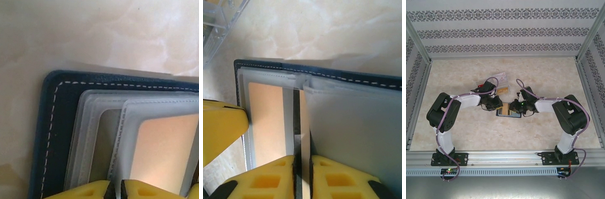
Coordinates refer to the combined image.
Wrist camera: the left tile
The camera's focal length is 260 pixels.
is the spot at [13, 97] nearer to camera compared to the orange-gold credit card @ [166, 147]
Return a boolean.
true
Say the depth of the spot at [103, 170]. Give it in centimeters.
8.9 centimeters
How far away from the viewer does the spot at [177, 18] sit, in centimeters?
9.8 centimeters
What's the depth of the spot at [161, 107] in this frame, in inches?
3.7 inches
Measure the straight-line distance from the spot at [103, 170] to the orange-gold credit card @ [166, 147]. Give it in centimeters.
3.1 centimeters
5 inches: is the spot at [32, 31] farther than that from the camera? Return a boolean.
false
